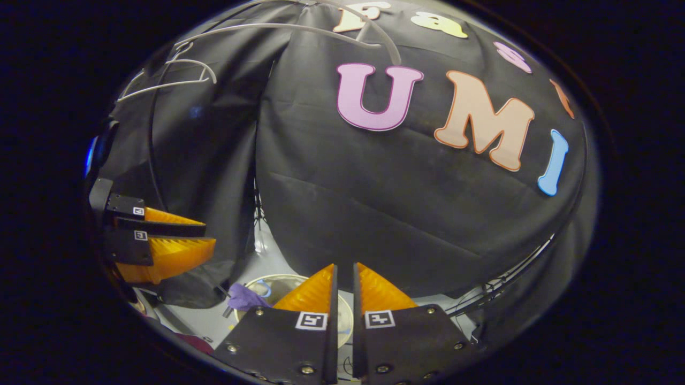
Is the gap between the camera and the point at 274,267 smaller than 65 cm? No
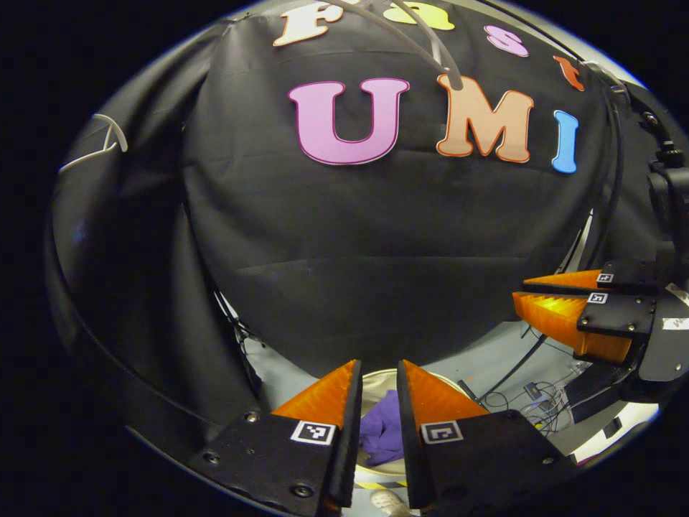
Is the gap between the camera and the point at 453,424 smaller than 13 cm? Yes
